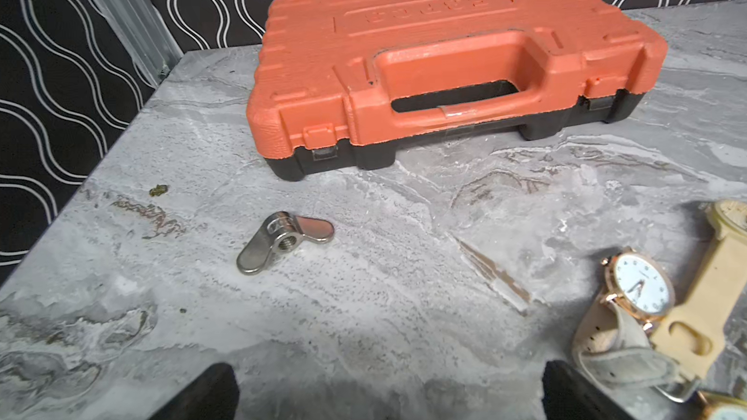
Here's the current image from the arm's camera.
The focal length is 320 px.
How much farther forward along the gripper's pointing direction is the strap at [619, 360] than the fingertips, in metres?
0.022
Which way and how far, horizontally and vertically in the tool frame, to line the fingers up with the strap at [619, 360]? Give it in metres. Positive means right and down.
(0.089, 0.020)
